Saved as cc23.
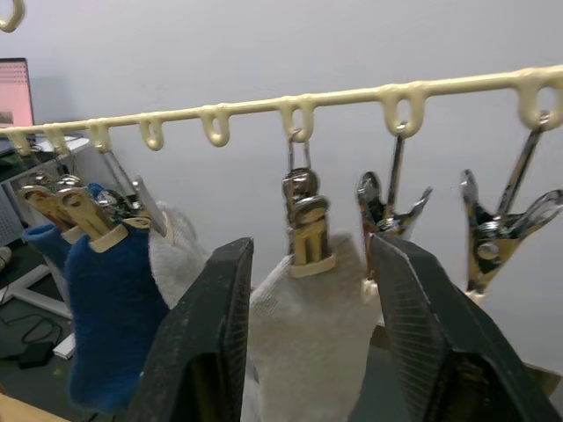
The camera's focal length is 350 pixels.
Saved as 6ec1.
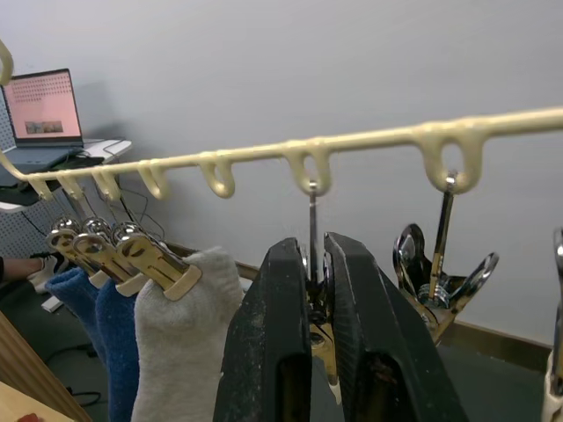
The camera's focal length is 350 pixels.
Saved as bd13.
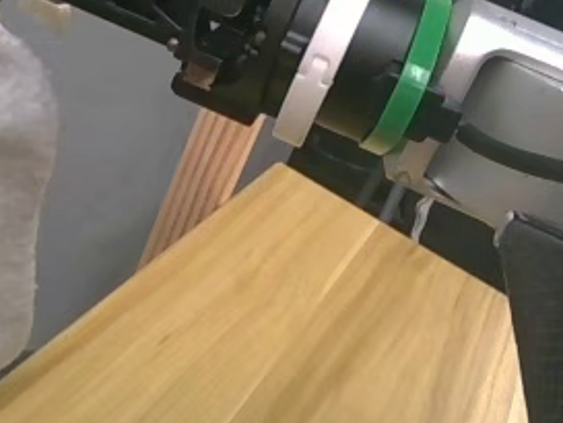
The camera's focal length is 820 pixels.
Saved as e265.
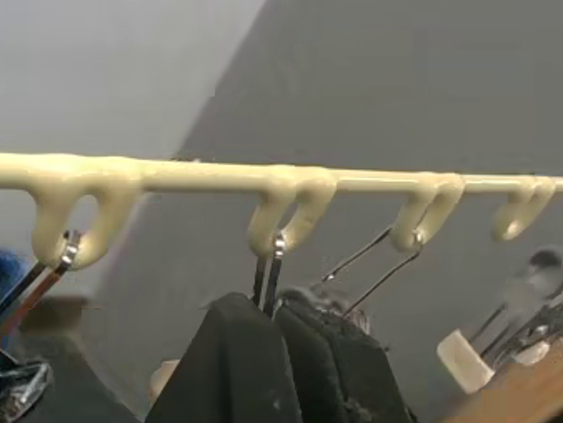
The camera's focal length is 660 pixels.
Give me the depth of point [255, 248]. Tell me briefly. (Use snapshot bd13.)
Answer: That's 61.0 cm.
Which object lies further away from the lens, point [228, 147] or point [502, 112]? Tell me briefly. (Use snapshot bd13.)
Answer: Point [228, 147].
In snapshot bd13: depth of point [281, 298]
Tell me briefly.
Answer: Looks like 56.7 cm.
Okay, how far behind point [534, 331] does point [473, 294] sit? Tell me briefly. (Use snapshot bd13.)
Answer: I'd say 52.5 cm.
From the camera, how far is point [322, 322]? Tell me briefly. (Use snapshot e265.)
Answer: Roughly 8.6 cm.
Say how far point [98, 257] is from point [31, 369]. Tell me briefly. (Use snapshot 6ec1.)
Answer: About 50.0 cm.
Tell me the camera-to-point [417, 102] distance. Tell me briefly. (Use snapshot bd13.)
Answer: Its depth is about 21.2 cm.
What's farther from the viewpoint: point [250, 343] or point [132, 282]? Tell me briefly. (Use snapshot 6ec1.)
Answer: Point [132, 282] sits farther back.
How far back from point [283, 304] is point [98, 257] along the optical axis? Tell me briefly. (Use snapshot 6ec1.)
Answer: Depth difference is 8.1 cm.
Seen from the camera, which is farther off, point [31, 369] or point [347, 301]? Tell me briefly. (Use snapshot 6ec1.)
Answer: Probably point [31, 369].
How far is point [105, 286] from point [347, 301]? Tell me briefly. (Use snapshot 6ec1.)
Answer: Somewhere around 13.5 cm.
